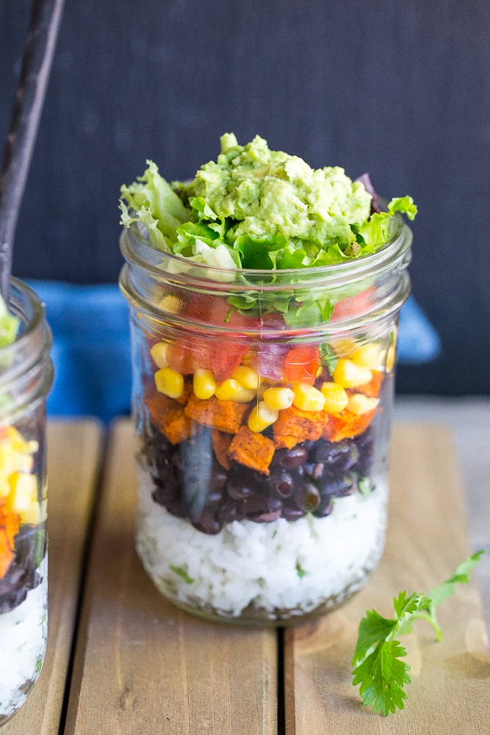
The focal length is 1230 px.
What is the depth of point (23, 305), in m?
0.351
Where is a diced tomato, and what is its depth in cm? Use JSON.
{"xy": [352, 305], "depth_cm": 37.3}
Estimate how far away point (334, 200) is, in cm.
36.6
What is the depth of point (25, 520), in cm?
34.5
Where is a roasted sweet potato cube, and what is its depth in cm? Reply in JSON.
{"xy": [217, 413], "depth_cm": 37.3}
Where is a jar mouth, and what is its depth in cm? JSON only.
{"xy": [263, 278], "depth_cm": 35.4}
